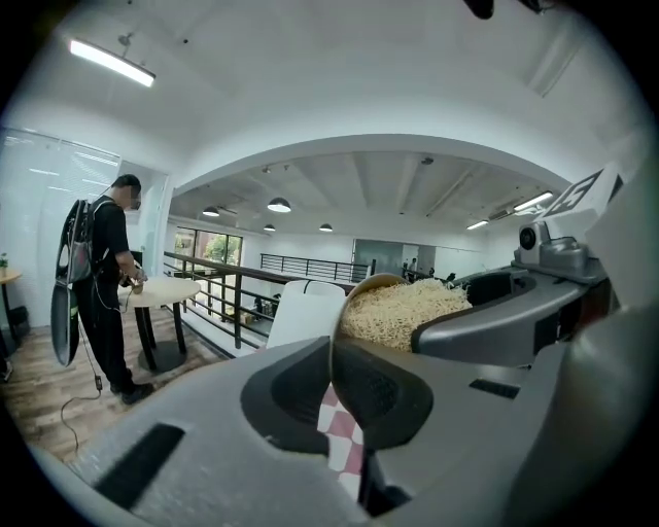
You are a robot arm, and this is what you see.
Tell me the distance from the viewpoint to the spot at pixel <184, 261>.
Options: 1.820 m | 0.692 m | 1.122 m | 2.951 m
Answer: 1.820 m
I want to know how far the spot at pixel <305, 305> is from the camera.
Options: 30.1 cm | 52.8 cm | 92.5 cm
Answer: 30.1 cm
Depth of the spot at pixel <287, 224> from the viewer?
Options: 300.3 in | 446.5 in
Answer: 300.3 in
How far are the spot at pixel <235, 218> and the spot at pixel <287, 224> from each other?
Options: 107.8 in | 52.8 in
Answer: 107.8 in
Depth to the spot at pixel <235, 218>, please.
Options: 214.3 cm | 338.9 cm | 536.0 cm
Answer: 536.0 cm
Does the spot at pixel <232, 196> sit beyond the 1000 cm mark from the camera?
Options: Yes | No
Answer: No
